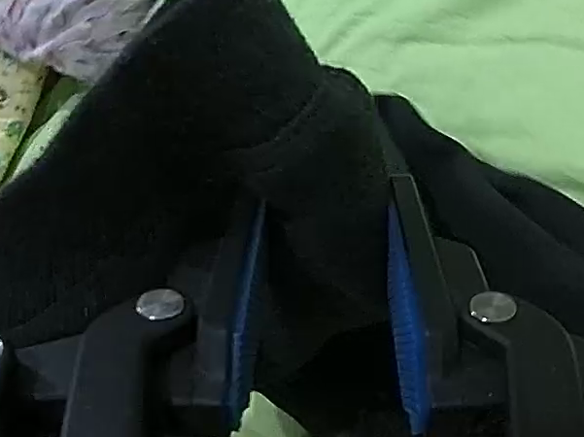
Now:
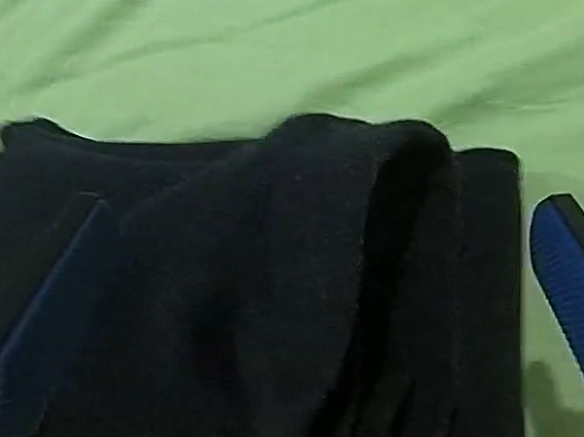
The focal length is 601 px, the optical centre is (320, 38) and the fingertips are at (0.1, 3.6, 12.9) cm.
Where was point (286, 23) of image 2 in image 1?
out of view
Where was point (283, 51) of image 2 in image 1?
out of view
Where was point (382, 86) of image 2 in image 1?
out of view
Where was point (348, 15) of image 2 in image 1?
out of view
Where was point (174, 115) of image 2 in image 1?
[553, 136]
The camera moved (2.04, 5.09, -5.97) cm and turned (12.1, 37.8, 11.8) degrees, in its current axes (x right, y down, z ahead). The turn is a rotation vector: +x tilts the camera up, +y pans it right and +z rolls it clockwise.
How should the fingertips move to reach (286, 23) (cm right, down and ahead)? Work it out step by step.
In image 1: out of view, so can't triangulate
Depth by eye: about 30.2 cm
Right of the camera = (x - centre x) * depth / focal length = (286 - 320) * 30.2 / 601 = -1.7 cm
Down from the camera = (y - centre y) * depth / focal length = (23 - 38) * 30.2 / 601 = -0.8 cm
Offset = (right, down, depth) - fingertips = (-1.7, -0.8, 30.2) - (0.1, 3.6, 12.9) = (-1.8, -4.4, 17.3) cm
Between the fingers? no
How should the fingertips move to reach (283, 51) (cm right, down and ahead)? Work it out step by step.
In image 1: out of view, so can't triangulate
Depth by eye: about 29.4 cm
Right of the camera = (x - centre x) * depth / focal length = (283 - 320) * 29.4 / 601 = -1.8 cm
Down from the camera = (y - centre y) * depth / focal length = (51 - 38) * 29.4 / 601 = 0.6 cm
Offset = (right, down, depth) - fingertips = (-1.8, 0.6, 29.4) - (0.1, 3.6, 12.9) = (-1.9, -3.0, 16.5) cm
Between the fingers? no
